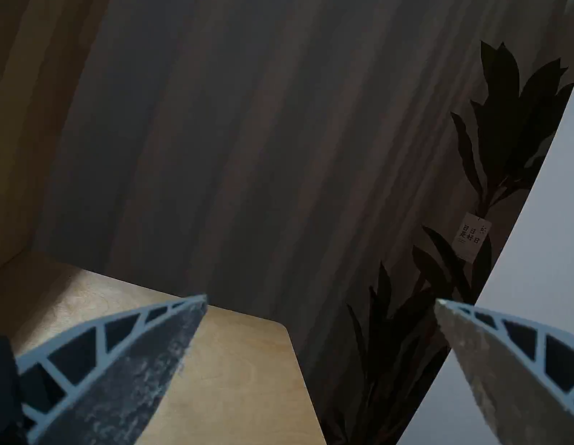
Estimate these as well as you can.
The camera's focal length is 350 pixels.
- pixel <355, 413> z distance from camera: 1.206 metres
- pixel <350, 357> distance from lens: 1.289 metres
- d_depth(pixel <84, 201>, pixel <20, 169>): 0.616 metres
